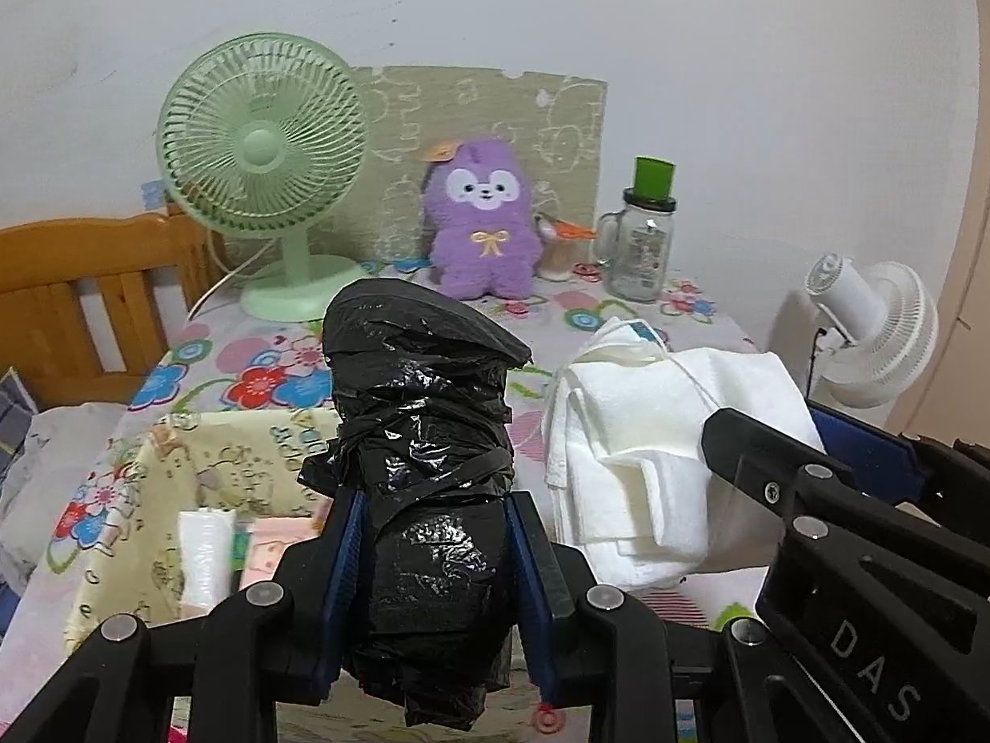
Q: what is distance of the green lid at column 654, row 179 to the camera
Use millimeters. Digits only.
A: 528
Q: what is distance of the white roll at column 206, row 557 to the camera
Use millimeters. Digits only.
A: 244
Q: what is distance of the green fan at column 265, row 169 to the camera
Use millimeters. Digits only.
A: 417
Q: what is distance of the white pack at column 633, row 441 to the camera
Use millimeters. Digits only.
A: 134
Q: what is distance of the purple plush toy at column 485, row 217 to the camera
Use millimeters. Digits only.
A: 571
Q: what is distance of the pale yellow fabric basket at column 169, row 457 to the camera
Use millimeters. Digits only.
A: 250
